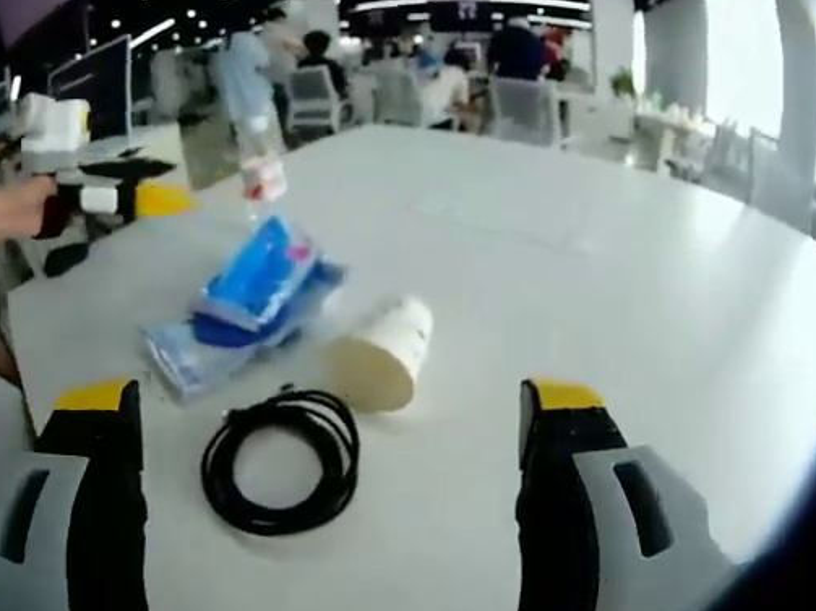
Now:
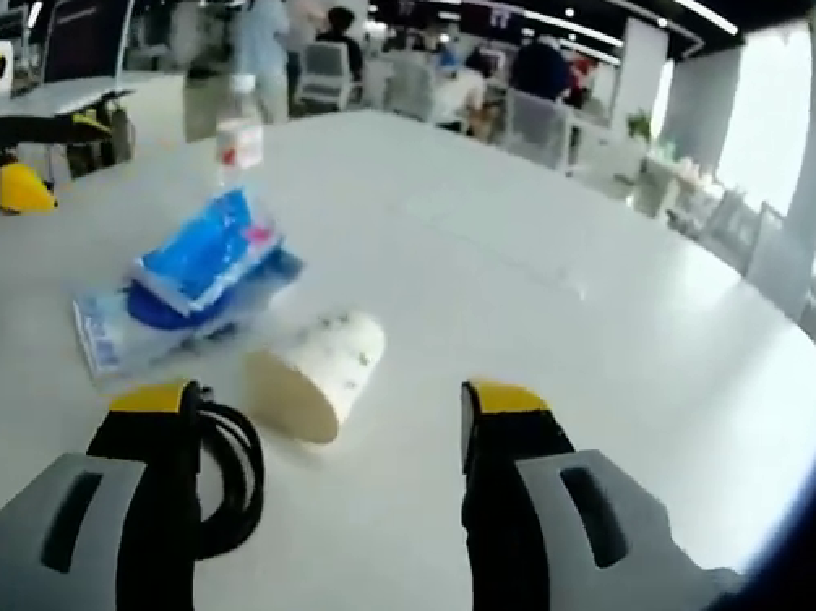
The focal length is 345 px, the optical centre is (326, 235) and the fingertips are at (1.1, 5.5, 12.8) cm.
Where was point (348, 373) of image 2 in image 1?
[414, 345]
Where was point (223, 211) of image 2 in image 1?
[265, 238]
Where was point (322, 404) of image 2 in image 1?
[401, 372]
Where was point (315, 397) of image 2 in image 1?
[396, 367]
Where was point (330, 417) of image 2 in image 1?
[407, 382]
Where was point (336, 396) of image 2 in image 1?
[410, 364]
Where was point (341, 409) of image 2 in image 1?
[414, 375]
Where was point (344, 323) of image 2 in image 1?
[399, 307]
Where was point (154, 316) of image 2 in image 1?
[223, 338]
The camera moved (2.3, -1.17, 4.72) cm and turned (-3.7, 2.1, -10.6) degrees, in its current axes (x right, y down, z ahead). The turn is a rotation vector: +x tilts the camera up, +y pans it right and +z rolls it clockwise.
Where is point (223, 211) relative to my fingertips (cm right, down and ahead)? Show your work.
Same point in image 1: (265, 238)
Lens distortion: too large to triangulate
Depth ≈ 32.9 cm
Right of the camera ≈ -10.2 cm
Down from the camera ≈ -2.3 cm
Offset = (right, down, depth) - fingertips = (-10.2, -2.3, 32.9) - (1.1, 5.5, 12.8) = (-11.3, -7.8, 20.1) cm
Is that point where the fingertips would close? no
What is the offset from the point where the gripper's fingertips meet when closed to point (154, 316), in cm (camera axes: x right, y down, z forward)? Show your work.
Same point in image 1: (223, 338)
Lens distortion: too large to triangulate
Depth ≈ 25.9 cm
Right of the camera ≈ -14.4 cm
Down from the camera ≈ 6.9 cm
Offset = (right, down, depth) - fingertips = (-14.4, 6.9, 25.9) - (1.1, 5.5, 12.8) = (-15.5, 1.4, 13.1) cm
Is that point where the fingertips would close? no
